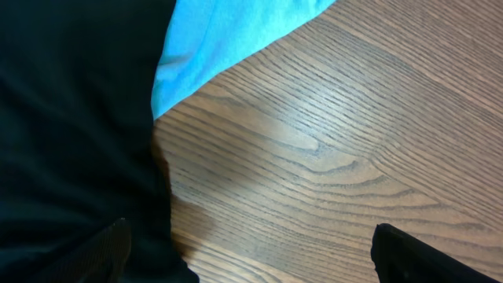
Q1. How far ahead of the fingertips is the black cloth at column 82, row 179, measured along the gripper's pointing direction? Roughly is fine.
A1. about 0.08m

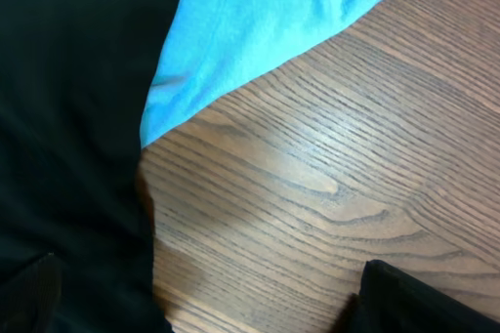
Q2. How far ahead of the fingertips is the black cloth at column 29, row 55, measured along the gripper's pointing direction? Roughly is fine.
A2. about 0.13m

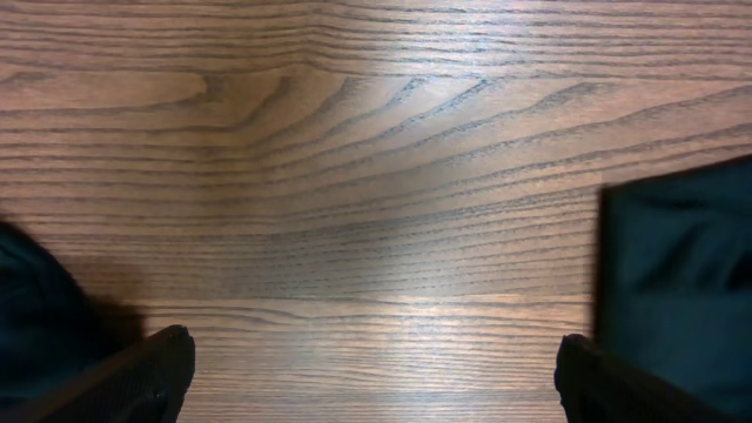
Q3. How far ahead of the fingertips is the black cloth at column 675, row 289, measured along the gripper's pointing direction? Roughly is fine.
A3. about 0.11m

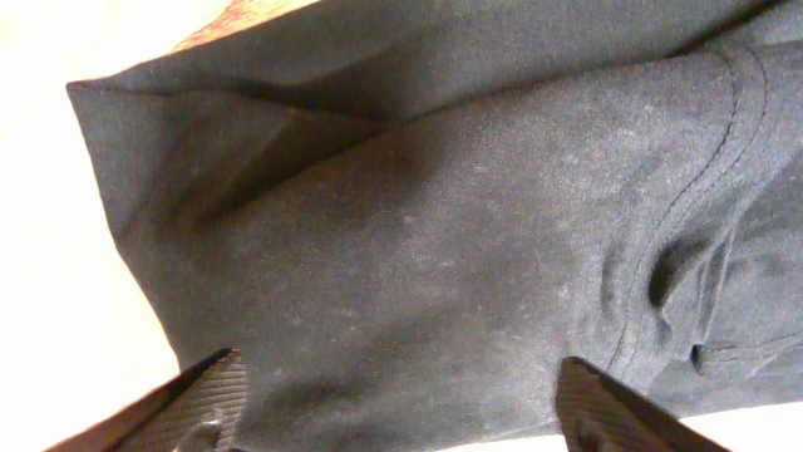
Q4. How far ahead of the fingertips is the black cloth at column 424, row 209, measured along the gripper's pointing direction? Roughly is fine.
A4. about 0.04m

